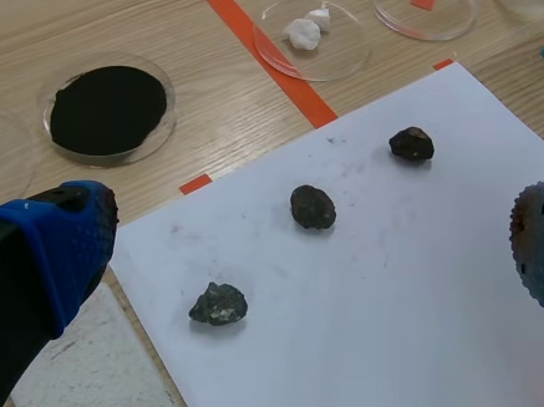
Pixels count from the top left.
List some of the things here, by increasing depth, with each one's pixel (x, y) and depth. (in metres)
dark rock: [220, 305]; 0.250 m
dark rock: [311, 207]; 0.285 m
dark rock: [411, 145]; 0.316 m
black powder: [108, 110]; 0.324 m
clear petri dish: [103, 108]; 0.325 m
white cotton ball: [304, 34]; 0.363 m
white cotton ball: [321, 18]; 0.375 m

